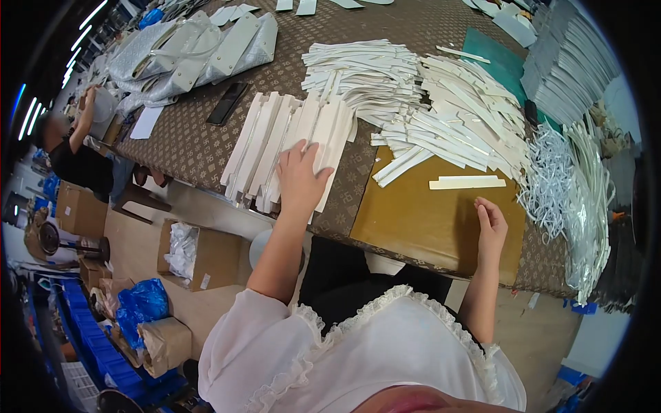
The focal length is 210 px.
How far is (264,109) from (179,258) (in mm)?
964

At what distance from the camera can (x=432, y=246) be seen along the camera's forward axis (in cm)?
38.6

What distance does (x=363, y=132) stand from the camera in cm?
46.7

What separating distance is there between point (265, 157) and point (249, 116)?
11.5 centimetres

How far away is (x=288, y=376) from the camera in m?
0.135

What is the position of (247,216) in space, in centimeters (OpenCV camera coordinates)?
(-51.0, 7.2, 130.1)

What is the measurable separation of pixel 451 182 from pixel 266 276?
0.420 metres

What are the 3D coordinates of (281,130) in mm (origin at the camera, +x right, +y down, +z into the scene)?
(-96, -159, 426)

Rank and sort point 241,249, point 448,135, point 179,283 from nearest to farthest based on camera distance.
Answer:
point 448,135, point 179,283, point 241,249

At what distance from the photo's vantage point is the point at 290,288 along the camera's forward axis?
375 millimetres

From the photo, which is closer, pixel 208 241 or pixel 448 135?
pixel 448 135

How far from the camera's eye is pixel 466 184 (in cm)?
39.8

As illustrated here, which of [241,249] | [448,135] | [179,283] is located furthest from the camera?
[241,249]

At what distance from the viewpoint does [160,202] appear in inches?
58.36

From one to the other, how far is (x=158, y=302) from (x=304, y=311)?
181.4 cm

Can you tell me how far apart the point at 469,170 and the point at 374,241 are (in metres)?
0.288

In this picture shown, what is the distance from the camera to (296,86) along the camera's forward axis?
1.724 ft

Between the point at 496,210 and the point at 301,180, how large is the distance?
0.369 m

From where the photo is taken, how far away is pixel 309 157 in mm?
362

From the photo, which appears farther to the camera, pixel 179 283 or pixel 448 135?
pixel 179 283

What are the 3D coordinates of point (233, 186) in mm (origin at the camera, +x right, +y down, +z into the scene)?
(-204, -41, 428)

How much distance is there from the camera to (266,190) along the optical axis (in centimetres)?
41.7
